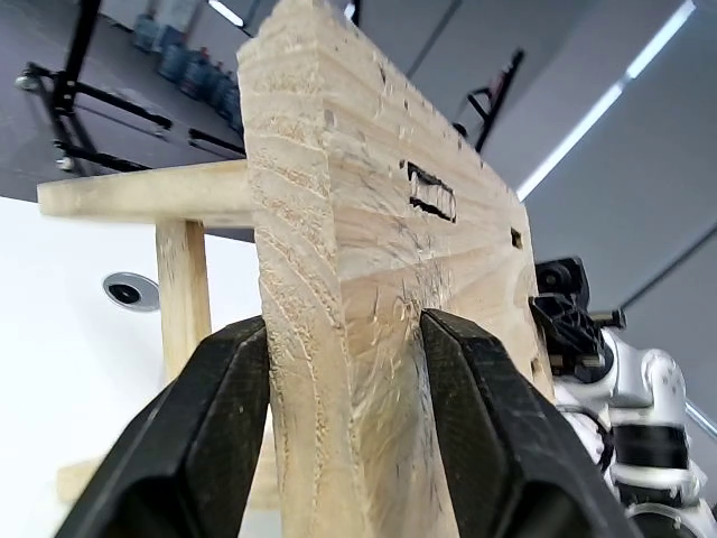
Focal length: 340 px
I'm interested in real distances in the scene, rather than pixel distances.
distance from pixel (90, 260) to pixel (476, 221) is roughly 37.2 centimetres
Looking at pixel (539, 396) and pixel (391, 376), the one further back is pixel (391, 376).
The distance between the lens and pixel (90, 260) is 34.4 centimetres.
